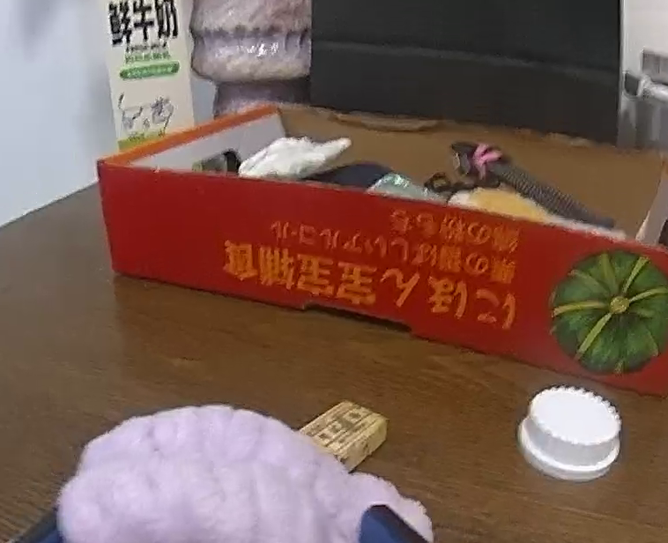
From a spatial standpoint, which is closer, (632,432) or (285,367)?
(632,432)

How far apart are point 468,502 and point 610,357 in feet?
0.361

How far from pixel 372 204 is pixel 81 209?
315 millimetres

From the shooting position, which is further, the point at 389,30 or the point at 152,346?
the point at 389,30

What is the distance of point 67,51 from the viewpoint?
740 mm

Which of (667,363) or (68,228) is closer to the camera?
(667,363)

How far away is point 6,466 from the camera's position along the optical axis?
217 millimetres

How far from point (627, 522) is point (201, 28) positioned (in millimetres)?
494

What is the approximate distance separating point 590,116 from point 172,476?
440mm

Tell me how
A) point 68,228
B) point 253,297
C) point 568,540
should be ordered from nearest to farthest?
point 568,540, point 253,297, point 68,228

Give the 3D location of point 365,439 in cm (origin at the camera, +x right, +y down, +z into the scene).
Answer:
(1.2, 5.9, 22.7)

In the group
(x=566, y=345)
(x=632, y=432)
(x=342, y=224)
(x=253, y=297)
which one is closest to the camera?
(x=632, y=432)

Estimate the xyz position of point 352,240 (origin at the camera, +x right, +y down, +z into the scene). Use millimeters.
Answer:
(9, -15, 311)

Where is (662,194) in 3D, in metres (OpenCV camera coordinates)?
(0.233, -0.060, 0.422)

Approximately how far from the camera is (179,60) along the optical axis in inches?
21.15

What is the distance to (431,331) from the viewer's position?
313 millimetres

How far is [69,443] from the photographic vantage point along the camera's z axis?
0.767ft

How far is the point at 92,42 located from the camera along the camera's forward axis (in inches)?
28.45

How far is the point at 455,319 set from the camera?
305 millimetres

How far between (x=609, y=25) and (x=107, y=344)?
398 millimetres

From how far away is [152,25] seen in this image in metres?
0.520

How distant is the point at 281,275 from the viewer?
33.5cm

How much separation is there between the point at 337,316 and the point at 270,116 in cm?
25.5
